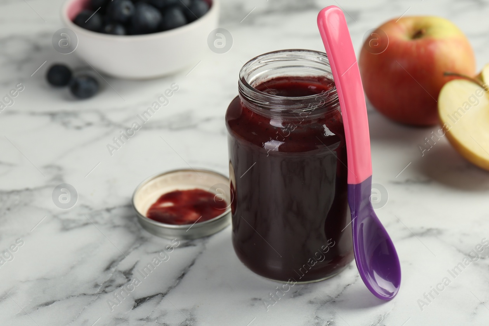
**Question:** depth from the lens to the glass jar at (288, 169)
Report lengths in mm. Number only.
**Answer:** 454

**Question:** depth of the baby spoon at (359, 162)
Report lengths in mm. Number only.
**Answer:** 452

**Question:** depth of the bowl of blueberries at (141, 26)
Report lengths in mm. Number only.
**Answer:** 622

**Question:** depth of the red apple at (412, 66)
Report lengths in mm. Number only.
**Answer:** 573

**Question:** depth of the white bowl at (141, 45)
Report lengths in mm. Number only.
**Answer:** 615

